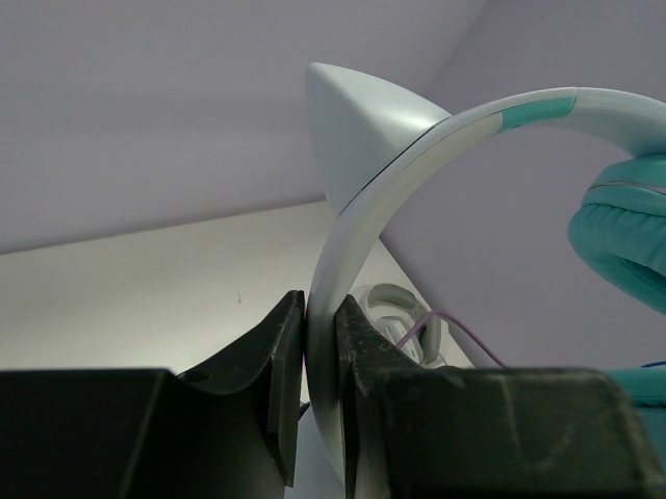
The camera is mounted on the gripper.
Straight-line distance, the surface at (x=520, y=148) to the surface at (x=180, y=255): 68.8 cm.
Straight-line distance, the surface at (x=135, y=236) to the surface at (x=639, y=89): 87.5 cm.
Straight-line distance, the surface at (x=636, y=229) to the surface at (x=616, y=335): 76.8 cm.
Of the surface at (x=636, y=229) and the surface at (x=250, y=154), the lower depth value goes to the surface at (x=636, y=229).
